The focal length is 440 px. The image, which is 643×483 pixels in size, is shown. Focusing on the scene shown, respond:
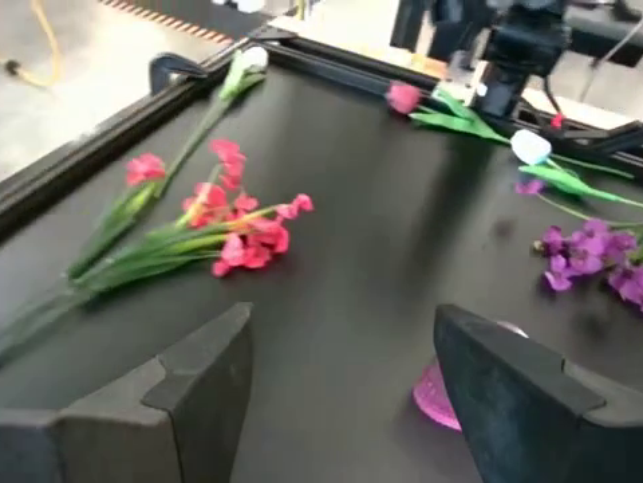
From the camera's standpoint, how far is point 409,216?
45.6 centimetres

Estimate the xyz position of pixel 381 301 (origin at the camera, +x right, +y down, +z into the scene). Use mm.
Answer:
(51, 51, 375)

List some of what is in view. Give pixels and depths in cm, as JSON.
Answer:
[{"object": "pink vase", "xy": [434, 393], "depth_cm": 29.3}]

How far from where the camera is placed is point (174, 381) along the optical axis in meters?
0.064

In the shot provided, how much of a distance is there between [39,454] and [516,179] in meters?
0.563

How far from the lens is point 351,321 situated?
0.356 m

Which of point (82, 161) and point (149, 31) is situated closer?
point (82, 161)

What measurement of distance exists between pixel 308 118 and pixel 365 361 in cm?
34.3

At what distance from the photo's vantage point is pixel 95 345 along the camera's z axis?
31.0cm

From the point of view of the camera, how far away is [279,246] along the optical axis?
0.391 metres

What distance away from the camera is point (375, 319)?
360mm

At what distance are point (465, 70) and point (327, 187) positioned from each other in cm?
34.6

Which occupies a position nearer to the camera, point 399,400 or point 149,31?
point 399,400

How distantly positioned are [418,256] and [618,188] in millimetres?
311

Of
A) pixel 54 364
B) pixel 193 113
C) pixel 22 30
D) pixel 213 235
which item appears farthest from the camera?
pixel 22 30

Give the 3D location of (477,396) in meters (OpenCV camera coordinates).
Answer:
(0.031, 0.031, 0.086)

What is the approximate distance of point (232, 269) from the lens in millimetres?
378

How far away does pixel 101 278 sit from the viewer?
344 mm
